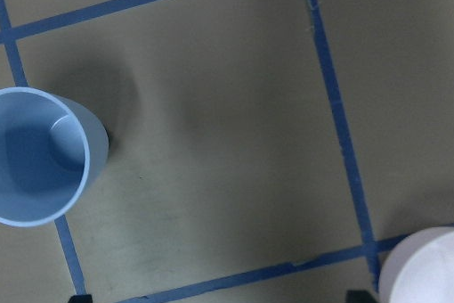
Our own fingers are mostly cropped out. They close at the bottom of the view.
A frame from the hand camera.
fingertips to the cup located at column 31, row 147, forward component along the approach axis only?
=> 16.2 centimetres
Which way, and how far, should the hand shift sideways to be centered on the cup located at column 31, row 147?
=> left by 13.2 centimetres
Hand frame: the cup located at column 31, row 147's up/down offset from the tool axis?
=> up by 4.4 centimetres
